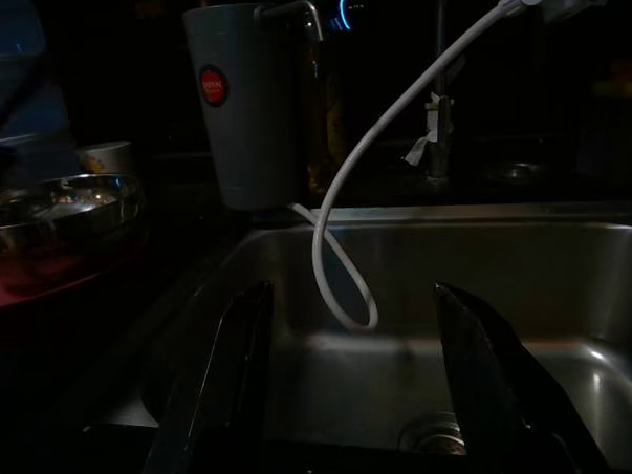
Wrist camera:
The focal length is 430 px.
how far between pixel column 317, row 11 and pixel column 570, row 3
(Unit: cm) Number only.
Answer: 22.1
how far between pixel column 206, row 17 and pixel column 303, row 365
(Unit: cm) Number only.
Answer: 44.5
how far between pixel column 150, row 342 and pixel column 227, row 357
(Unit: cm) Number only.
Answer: 30.4
